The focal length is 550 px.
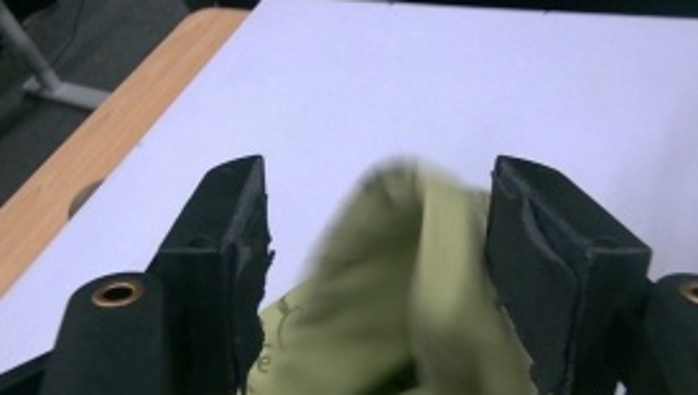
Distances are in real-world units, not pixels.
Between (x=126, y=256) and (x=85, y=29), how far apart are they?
6.054 feet

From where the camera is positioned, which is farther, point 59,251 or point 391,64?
point 391,64

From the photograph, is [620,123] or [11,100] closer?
[620,123]

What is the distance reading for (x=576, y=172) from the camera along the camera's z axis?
312mm

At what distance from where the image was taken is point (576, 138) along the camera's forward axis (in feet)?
1.080

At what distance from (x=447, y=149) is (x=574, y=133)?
0.245ft

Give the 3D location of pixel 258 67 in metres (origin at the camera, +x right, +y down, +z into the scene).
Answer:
(-0.073, -0.104, 0.447)

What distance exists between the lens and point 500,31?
16.24 inches

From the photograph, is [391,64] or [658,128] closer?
[658,128]

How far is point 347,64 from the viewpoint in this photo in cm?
42.5

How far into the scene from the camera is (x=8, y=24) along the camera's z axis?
1507 millimetres

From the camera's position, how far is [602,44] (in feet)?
1.240

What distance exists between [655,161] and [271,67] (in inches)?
11.08

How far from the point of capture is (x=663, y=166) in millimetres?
304

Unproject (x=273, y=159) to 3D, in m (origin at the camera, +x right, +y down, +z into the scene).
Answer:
(-0.051, -0.026, 0.374)

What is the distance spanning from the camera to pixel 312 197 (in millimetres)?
344

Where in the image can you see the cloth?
[398,337]

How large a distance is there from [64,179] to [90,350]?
0.418 m
